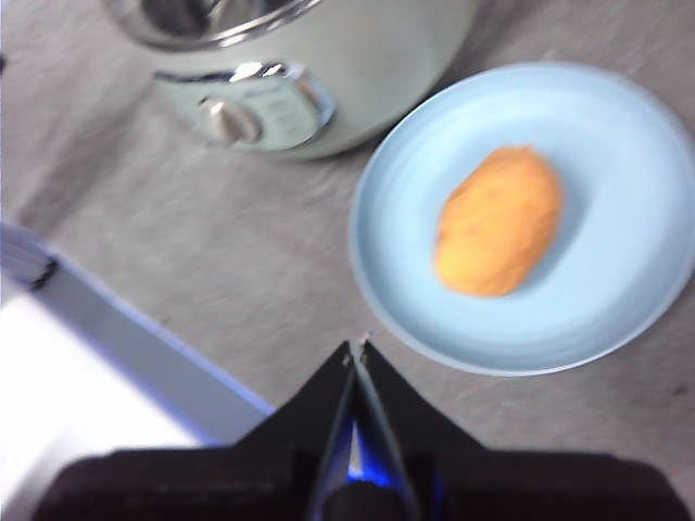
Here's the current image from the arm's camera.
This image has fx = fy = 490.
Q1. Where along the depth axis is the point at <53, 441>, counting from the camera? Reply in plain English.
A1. Depth: 0.377 m.

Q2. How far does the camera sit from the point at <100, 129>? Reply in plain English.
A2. Roughly 0.498 m.

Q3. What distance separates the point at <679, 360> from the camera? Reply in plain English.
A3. The depth is 0.259 m.

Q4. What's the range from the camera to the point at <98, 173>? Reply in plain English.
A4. 0.476 m.

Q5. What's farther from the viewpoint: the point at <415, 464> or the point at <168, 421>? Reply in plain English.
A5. The point at <168, 421>, I'd say.

